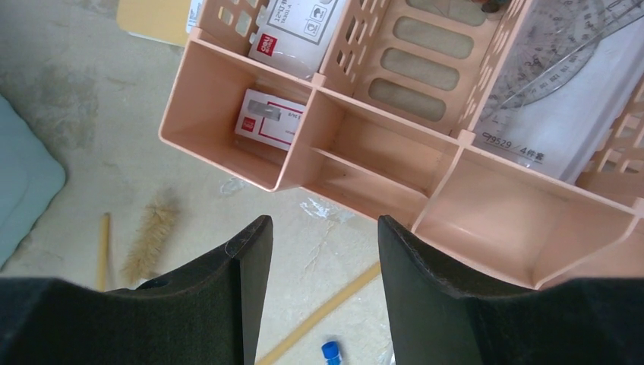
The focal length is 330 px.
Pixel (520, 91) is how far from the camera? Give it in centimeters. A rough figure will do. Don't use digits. twenty-one centimetres
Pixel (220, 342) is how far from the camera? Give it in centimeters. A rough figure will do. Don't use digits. eight centimetres
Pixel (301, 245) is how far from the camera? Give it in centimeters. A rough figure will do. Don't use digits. twenty-seven centimetres
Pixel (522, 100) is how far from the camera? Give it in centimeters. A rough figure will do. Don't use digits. twenty-one centimetres
